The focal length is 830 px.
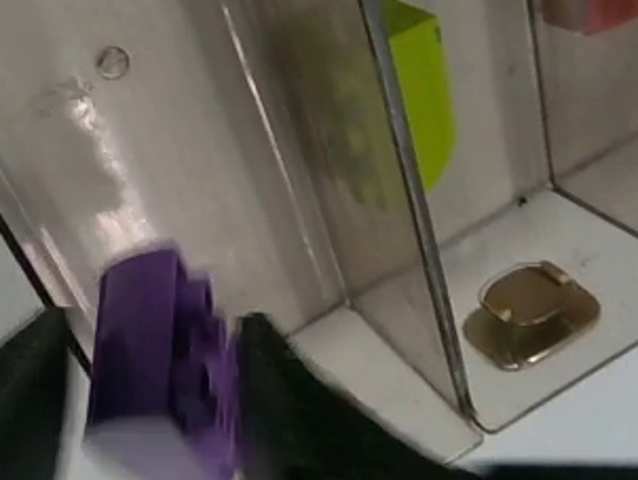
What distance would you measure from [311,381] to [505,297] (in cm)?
15.8

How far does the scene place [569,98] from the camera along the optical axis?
0.848 ft

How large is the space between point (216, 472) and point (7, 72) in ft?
0.34

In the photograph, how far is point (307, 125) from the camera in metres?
0.22

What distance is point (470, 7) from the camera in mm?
240

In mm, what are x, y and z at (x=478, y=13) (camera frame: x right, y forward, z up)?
(44, 243, 64)

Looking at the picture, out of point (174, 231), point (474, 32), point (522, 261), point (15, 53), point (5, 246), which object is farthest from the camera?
point (522, 261)

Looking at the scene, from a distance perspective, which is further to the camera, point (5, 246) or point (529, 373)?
point (529, 373)

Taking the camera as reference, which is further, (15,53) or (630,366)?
(630,366)

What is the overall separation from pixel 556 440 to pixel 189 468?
0.26m

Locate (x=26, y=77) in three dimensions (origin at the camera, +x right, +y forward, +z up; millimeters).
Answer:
(-68, 184, 38)

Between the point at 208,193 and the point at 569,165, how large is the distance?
119 millimetres

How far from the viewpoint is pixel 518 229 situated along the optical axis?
0.28 meters

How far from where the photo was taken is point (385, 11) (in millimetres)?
203

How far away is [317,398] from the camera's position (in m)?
0.10

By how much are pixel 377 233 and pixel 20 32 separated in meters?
0.10

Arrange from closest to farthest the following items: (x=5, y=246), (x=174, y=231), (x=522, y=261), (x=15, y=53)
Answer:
(x=15, y=53), (x=5, y=246), (x=174, y=231), (x=522, y=261)

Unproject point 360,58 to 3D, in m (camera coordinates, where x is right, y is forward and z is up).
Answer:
(0.008, 0.167, 0.036)

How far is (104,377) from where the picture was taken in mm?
132

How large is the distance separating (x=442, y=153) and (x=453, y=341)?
0.05 meters

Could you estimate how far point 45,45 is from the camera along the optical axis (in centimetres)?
18.2

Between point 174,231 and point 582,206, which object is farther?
point 582,206

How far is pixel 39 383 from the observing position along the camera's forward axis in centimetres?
11.3
